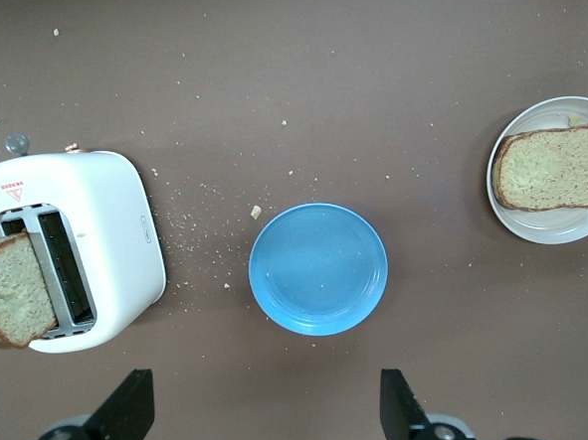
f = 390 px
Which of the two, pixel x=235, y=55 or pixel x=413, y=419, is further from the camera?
pixel x=235, y=55
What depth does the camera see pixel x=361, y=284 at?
Roughly 561 millimeters.
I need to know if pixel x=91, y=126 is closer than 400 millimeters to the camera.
Nope
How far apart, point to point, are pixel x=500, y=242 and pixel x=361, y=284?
Straight line: 212 millimeters.
